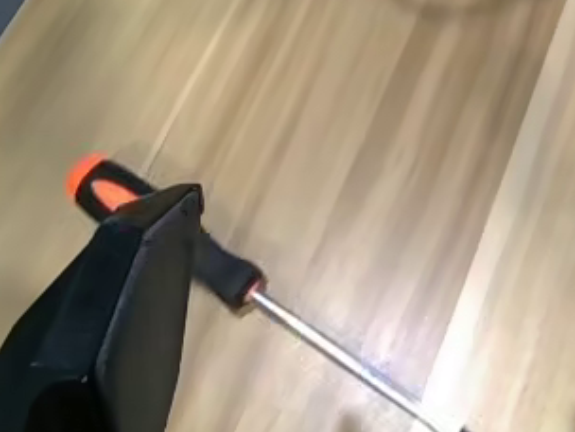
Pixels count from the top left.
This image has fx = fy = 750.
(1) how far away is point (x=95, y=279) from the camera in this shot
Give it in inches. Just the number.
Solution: 3.8
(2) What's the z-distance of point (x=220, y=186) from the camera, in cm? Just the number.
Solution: 30.4
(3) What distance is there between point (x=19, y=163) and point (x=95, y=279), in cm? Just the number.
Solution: 25.0
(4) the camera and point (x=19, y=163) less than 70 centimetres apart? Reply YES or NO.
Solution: YES.
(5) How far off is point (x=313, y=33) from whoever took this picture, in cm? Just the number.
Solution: 31.8
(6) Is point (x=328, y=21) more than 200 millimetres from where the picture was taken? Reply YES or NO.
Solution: YES.
